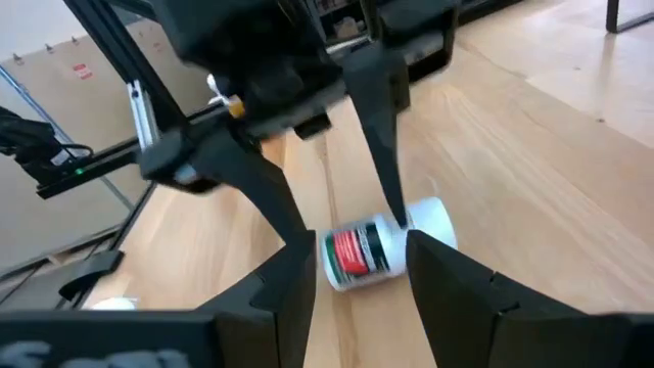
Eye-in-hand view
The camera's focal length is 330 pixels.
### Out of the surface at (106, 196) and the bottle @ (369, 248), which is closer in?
bottle @ (369, 248)

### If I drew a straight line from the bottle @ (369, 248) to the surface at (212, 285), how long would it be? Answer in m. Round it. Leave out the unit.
0.13

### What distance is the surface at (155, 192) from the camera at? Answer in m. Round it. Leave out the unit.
0.41

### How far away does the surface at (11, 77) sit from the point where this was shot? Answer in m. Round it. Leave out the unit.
1.63

